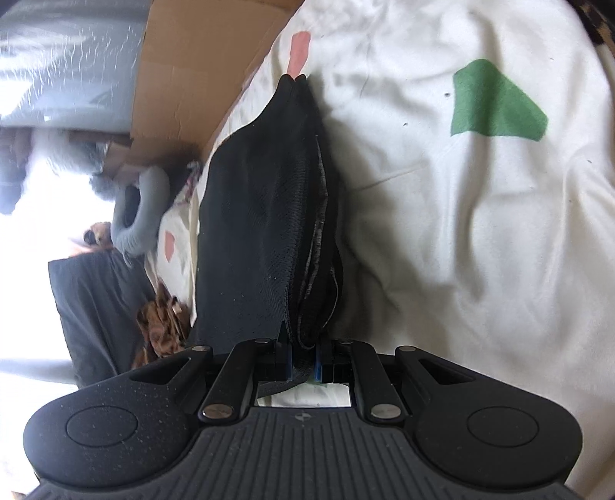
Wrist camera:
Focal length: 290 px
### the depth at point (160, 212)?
approx. 71 cm

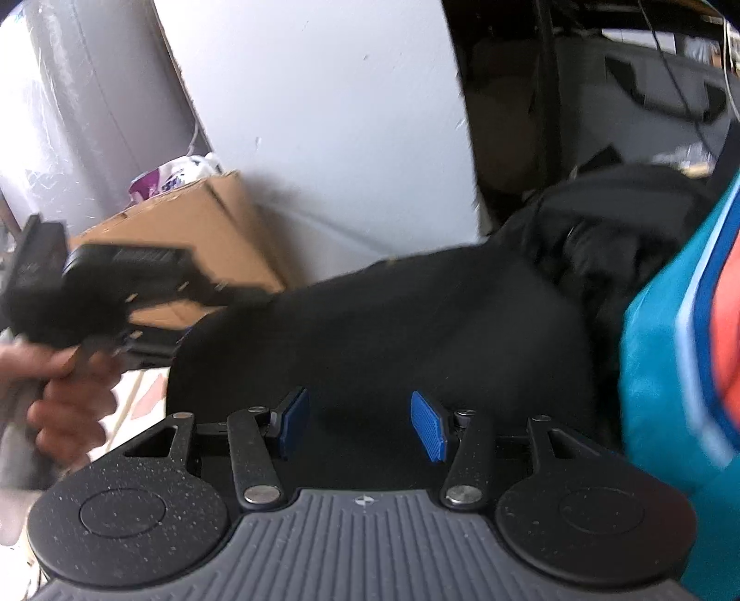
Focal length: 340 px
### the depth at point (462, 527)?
approx. 5 cm

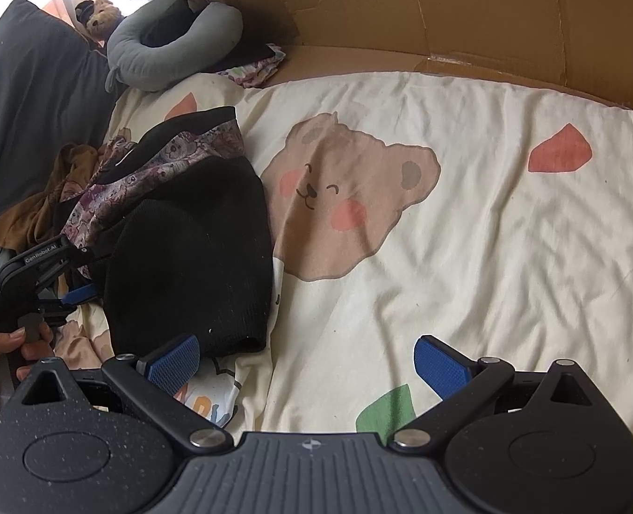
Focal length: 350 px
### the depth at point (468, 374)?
approx. 9 cm

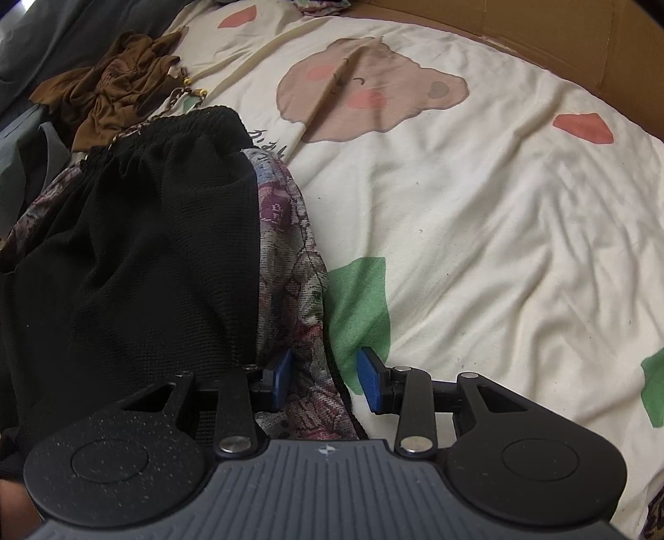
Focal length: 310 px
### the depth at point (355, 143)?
approx. 23 cm

